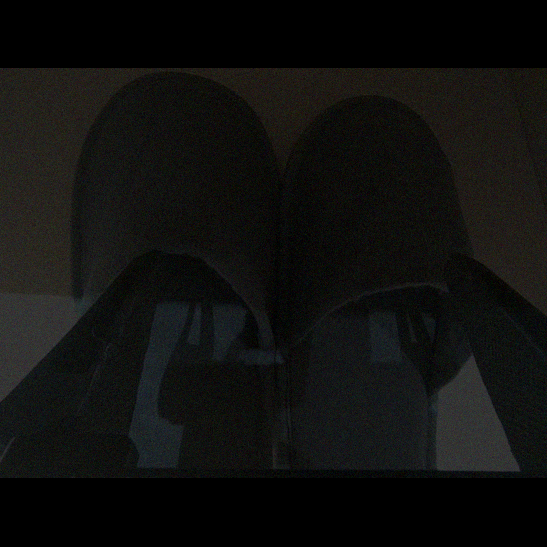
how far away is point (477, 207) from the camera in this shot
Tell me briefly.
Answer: 0.245 meters from the camera.
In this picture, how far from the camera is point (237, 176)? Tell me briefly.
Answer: It's roughly 0.172 meters from the lens.
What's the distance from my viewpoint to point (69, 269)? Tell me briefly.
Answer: Point (69, 269) sits about 0.182 meters away.
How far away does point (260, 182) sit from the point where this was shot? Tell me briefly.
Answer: 0.189 meters.
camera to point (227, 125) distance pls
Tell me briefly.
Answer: Close to 0.170 meters.
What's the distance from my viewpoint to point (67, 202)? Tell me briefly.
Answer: 0.192 meters or so.
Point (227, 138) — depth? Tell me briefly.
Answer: That's 0.169 meters.
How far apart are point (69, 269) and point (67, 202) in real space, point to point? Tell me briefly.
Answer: It comes to 0.037 meters.
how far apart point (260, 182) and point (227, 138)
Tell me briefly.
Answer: That's roughly 0.029 meters.
